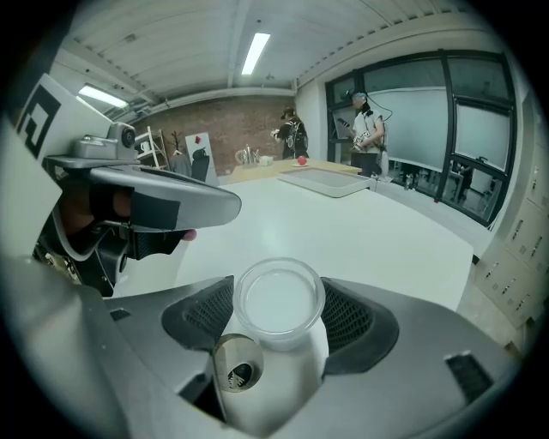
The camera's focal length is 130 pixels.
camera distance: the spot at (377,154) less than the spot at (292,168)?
No.
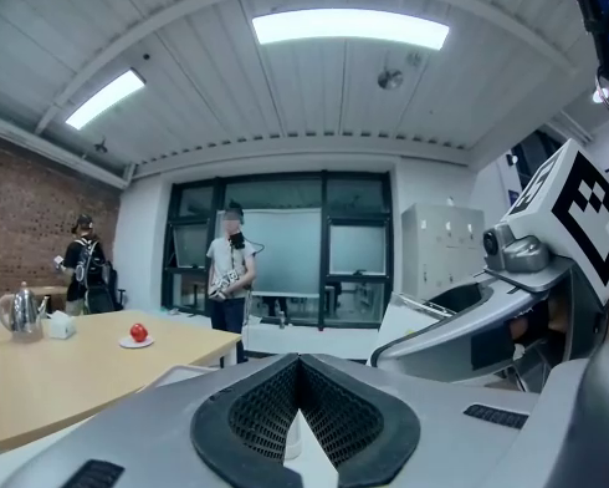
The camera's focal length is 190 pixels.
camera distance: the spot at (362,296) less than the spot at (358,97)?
No.
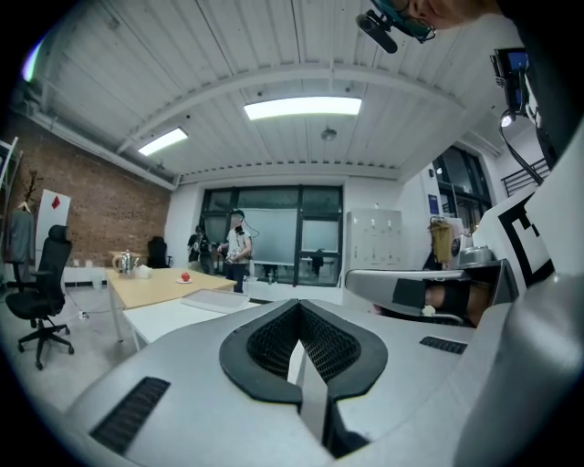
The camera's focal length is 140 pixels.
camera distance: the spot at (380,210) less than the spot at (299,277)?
Yes.
